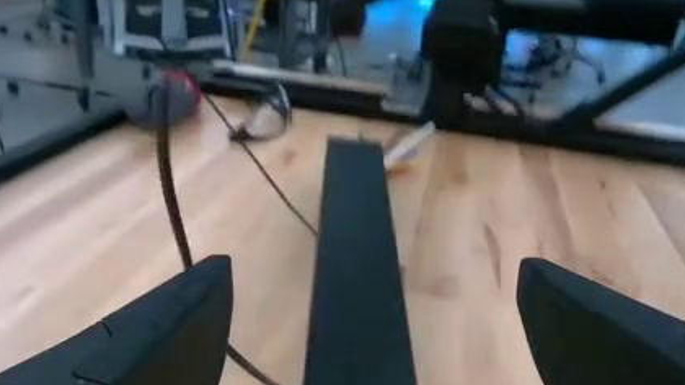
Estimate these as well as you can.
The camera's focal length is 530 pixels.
Between pixel (628,380) and pixel (441,253), which is nearer the lens?
Pixel (628,380)
Looking at this photo, what's the depth of the duct near (356,269)? Round it.
0.28m
Quick one: depth of pixel (46,95)? Round it.
2.77m
